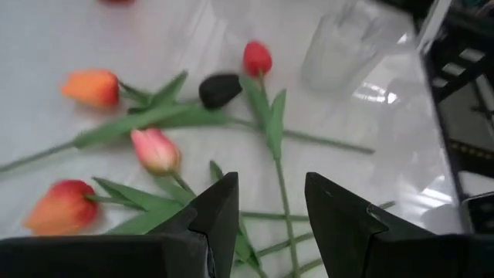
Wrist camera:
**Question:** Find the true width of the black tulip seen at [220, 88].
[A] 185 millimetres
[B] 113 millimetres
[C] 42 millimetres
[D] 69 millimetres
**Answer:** [C]

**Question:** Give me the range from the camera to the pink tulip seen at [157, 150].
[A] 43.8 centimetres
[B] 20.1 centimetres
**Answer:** [B]

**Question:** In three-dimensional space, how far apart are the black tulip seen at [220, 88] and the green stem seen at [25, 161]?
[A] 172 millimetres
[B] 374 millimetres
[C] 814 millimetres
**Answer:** [A]

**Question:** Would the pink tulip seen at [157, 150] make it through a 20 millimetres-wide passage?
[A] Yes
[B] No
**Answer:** [B]

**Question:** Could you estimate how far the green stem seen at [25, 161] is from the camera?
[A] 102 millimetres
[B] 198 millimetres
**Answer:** [B]

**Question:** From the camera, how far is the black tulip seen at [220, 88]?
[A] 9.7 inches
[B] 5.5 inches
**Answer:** [A]

